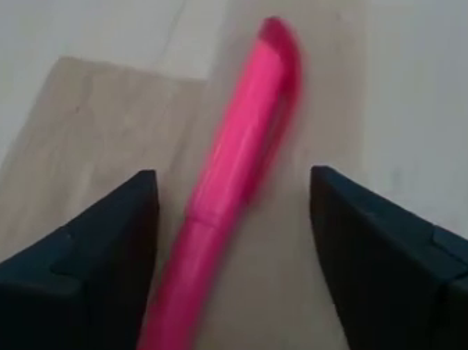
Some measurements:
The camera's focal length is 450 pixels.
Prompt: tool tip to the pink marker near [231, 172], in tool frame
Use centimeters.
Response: 0.1 left, then 0.6 up, then 0.1 back

